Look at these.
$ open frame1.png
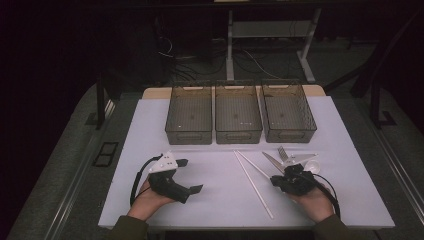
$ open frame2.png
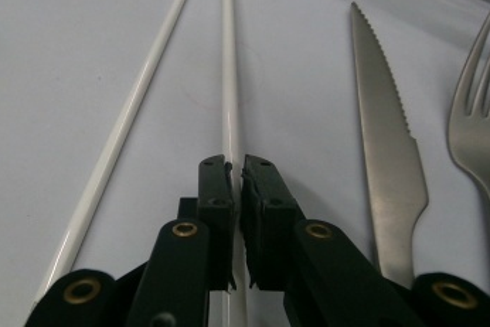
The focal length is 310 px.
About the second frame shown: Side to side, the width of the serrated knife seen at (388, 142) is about 1.9 centimeters.
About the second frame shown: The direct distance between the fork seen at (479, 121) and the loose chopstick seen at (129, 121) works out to 14.4 centimeters.
